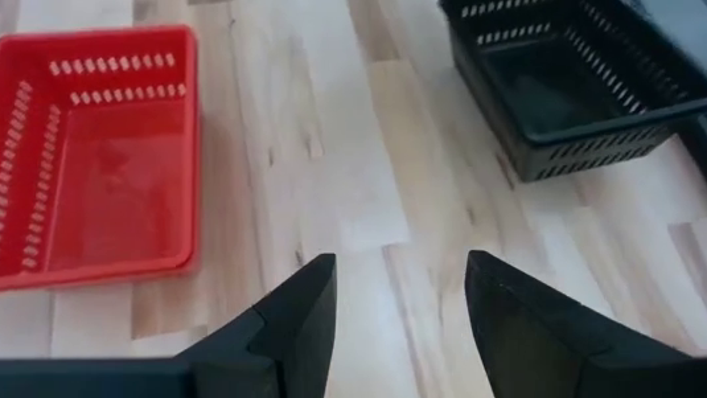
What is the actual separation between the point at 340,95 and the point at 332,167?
0.061m

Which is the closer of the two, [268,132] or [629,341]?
[629,341]

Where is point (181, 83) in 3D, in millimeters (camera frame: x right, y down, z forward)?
(-117, -78, 294)

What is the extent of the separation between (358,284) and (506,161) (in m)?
0.139

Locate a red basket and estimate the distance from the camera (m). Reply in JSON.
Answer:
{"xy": [78, 156], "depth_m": 0.287}

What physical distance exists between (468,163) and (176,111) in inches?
8.24

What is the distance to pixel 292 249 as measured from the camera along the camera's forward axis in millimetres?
274

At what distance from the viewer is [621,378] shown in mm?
53

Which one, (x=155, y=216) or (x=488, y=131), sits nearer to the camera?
(x=155, y=216)

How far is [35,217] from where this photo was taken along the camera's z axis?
0.833 ft

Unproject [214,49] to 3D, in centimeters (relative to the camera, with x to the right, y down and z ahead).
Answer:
(-10.8, -11.7, 33.8)

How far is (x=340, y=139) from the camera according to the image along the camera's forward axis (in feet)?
1.014

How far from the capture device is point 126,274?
0.671 feet

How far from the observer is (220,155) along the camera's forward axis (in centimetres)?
29.9

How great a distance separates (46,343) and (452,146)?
280 mm

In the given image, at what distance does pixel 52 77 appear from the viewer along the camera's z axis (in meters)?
0.274

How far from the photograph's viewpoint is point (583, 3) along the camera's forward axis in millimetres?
318
